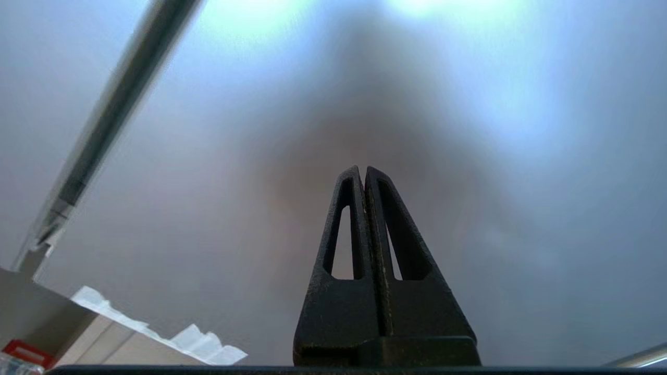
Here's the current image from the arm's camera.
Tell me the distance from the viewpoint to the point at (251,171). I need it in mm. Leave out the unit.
290
